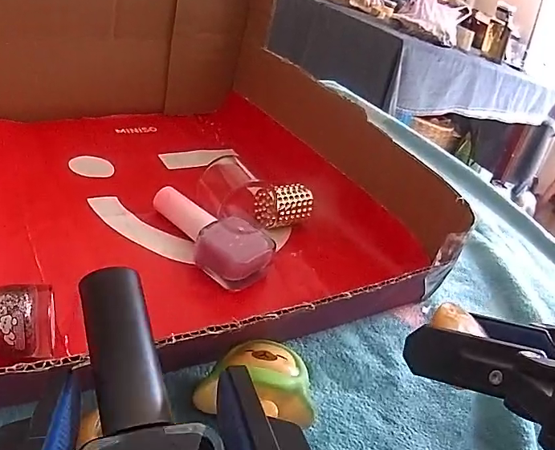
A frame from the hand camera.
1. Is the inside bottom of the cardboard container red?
Yes, the inside bottom of the container is red.
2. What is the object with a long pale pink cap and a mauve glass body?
A nail polish bottle
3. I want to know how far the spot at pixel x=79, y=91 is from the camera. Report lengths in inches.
14.3
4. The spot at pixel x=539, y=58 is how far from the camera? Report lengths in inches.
77.7
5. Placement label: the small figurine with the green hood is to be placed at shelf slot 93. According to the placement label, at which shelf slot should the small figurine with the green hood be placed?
Shelf slot 93
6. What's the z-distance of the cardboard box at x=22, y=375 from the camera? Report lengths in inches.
5.4
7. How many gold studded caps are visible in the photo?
One
